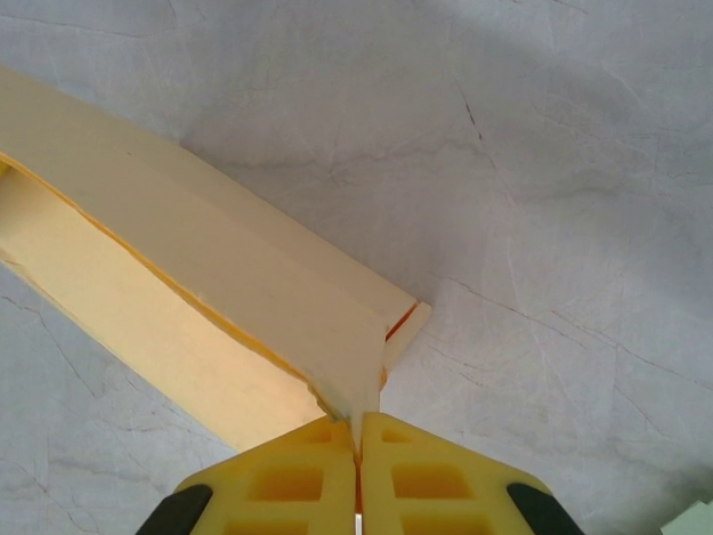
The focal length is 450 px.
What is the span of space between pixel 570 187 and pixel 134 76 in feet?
0.742

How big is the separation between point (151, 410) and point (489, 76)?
23.8 cm

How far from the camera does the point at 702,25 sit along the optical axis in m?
0.180

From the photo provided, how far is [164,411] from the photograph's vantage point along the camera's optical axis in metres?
0.237

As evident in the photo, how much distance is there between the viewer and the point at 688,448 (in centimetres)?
18.4

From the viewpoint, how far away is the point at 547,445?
0.196m

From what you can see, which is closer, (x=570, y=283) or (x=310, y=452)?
(x=310, y=452)

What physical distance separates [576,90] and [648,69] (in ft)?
0.092

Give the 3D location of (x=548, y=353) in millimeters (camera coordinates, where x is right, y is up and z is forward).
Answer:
(83, -37, 195)

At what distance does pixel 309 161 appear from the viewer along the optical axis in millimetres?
217

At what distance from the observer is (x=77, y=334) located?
0.814ft

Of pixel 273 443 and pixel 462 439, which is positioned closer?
pixel 273 443

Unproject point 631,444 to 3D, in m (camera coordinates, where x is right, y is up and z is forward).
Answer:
(0.116, -0.075, 0.188)

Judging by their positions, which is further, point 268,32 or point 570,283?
point 268,32

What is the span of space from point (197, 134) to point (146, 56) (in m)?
0.053

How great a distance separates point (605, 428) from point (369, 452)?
0.162m

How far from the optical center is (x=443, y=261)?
0.204m

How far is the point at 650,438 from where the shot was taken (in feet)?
0.613

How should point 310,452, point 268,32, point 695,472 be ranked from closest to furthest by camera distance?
point 310,452, point 695,472, point 268,32

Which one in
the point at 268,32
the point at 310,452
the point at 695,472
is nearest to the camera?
the point at 310,452

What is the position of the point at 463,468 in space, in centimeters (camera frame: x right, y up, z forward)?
(1.6, -3.1, 6.8)

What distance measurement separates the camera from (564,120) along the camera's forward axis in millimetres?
192

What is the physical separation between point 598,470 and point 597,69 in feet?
0.560
